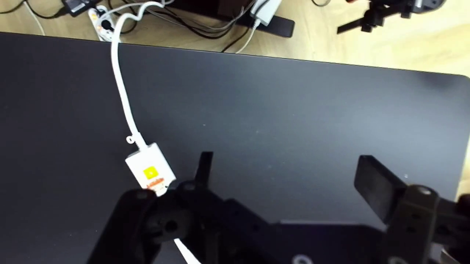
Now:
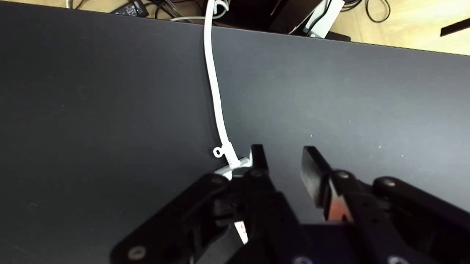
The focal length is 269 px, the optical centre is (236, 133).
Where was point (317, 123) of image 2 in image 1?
[207, 115]
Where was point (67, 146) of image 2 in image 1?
[11, 138]
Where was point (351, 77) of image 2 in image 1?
[231, 80]
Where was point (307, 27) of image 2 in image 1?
[252, 12]
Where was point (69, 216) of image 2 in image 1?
[19, 189]
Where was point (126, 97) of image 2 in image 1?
[54, 99]
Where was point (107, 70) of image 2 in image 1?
[36, 78]
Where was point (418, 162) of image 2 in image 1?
[285, 142]
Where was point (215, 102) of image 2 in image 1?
[123, 102]
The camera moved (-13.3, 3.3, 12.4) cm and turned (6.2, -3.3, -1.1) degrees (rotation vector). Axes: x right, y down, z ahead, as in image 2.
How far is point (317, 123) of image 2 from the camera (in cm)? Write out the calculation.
Same point in image 1: (207, 115)
Lens distortion: small
Corrected for the turn = (207, 115) rotated by (-6.2, 3.3, 1.1) degrees = (223, 144)
Disparity in x = 223 − 317 = -94 px
Pixels from centre = 223 − 236 = -13 px
Depth = (focal length × move right − pixels from centre × move ahead) / disparity = (269 × (-13.3) − (-13) × 12.4) / (-94) = (-3577.7 − (-161.2)) / (-94) = -3416.5 / (-94) = 36.3 cm
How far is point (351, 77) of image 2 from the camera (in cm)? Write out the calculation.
Same point in image 1: (231, 80)
Lens distortion: small
Corrected for the turn = (231, 80) rotated by (-6.2, 3.3, 1.1) degrees = (247, 110)
Disparity in x = 247 − 351 = -104 px
Pixels from centre = 247 − 236 = 11 px
Depth = (focal length × move right − pixels from centre × move ahead) / disparity = (269 × (-13.3) − 11 × 12.4) / (-104) = (-3577.7 − 136.4) / (-104) = -3714.1 / (-104) = 35.7 cm
